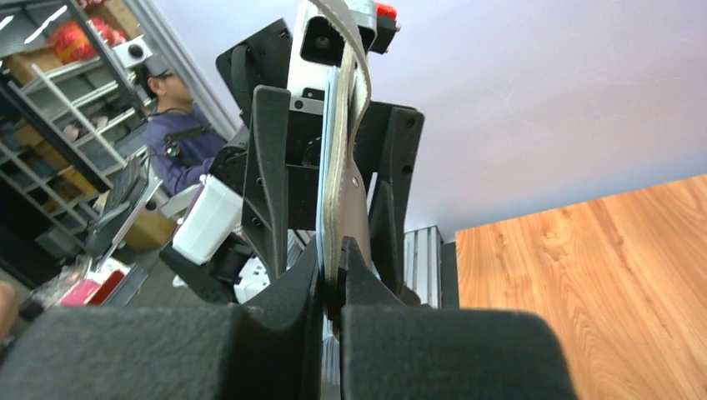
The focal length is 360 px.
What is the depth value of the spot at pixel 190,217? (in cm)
Around 44.2 cm

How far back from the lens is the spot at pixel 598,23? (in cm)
Around 51.4 cm

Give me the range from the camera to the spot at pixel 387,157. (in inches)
Around 9.4 in

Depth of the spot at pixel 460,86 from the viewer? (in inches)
Around 23.7 in

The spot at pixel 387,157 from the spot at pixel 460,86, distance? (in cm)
Around 42.7 cm

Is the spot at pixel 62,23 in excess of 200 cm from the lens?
Yes

